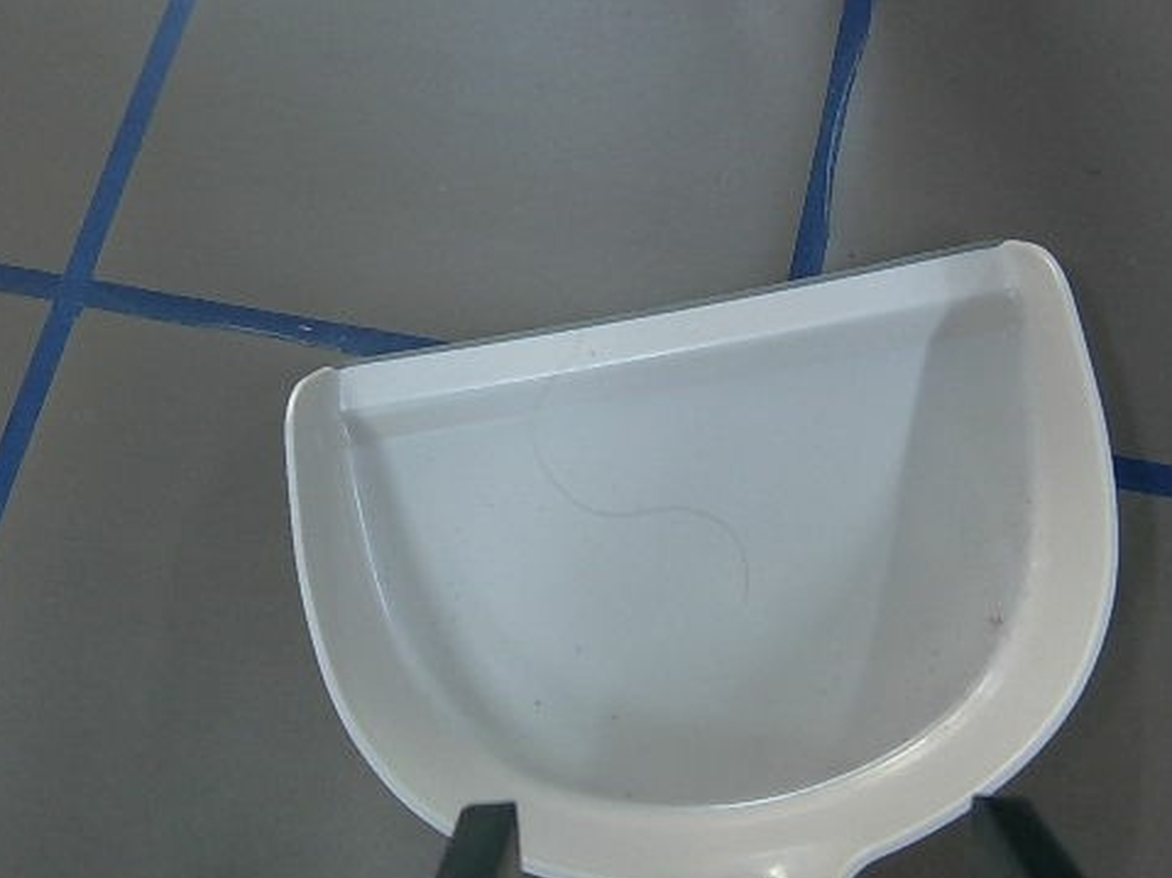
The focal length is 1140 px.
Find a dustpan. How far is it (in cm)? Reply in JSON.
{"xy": [730, 585], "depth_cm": 33.8}
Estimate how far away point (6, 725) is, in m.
0.352
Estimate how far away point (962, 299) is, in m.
0.349
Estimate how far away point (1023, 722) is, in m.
0.287
